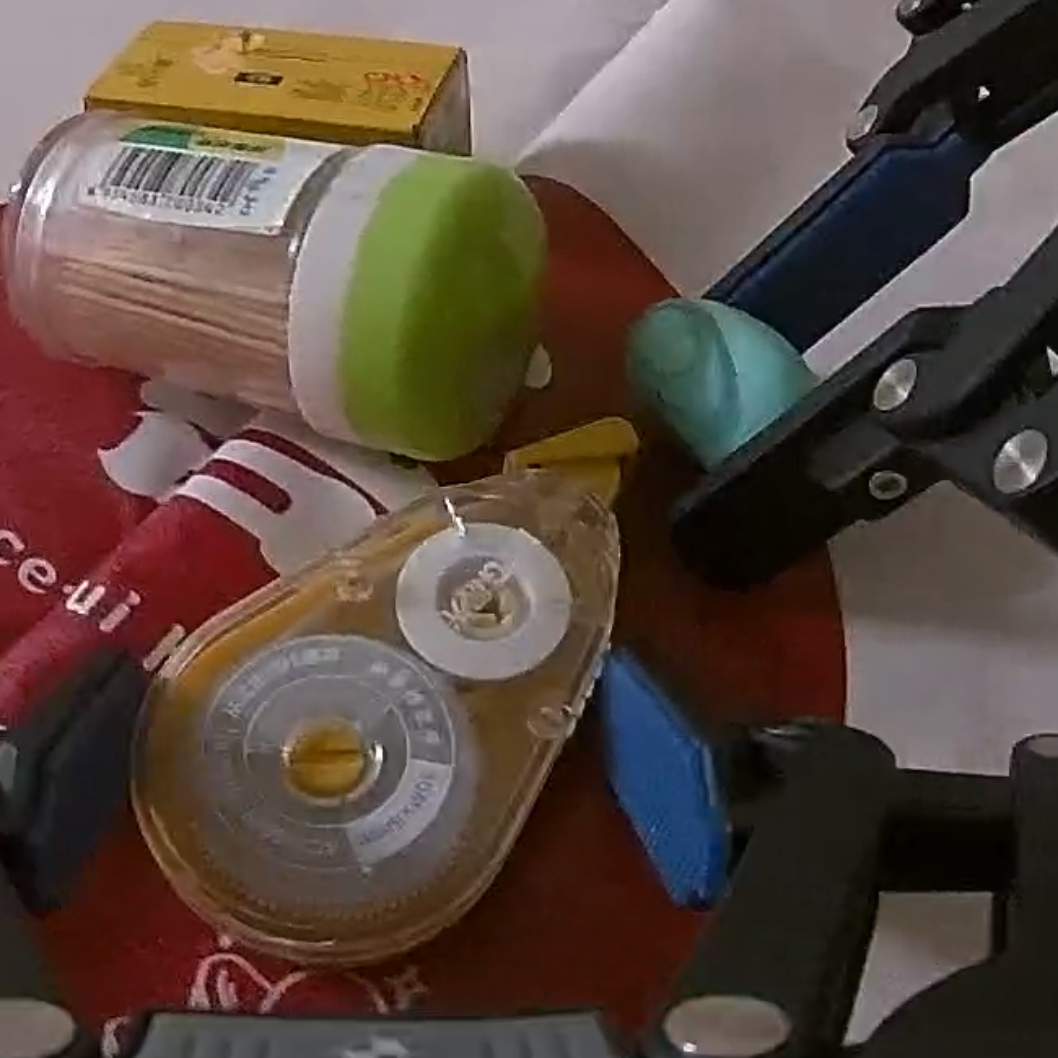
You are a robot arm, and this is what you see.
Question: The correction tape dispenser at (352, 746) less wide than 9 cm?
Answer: Yes

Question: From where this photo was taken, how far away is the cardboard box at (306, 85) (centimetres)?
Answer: 22.7

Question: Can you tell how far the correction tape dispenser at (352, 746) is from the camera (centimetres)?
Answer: 14.1

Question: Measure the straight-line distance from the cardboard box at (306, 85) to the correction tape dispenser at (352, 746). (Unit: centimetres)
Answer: 13.2

